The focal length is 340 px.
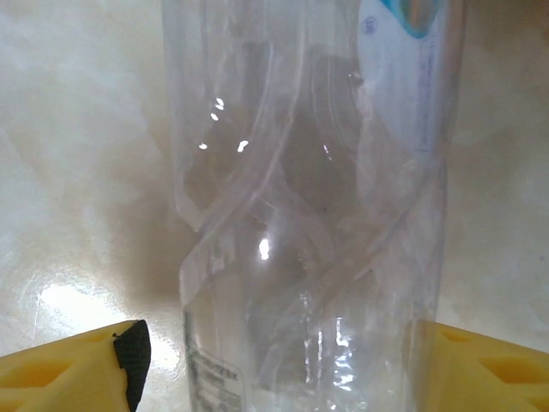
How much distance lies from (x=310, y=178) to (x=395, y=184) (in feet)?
0.083

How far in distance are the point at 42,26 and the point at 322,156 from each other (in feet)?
0.269

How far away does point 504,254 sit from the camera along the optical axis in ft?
0.364

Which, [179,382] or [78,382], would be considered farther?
[179,382]

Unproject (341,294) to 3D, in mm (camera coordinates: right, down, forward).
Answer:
(21, 27, 106)

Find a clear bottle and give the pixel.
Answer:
(310, 215)

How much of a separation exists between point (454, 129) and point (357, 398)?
0.311 feet

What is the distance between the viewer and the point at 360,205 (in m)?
0.100

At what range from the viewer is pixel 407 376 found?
0.377 ft

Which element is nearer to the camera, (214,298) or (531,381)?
(531,381)

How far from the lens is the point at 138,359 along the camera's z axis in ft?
0.286

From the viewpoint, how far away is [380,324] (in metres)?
0.109

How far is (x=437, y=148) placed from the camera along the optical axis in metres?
0.101

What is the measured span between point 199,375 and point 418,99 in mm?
111

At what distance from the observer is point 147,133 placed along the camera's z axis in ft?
0.312

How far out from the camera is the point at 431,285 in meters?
0.111

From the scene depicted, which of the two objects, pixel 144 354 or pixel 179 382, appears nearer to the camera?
pixel 144 354

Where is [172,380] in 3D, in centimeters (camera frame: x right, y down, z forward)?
(-3.4, 5.8, 11.3)
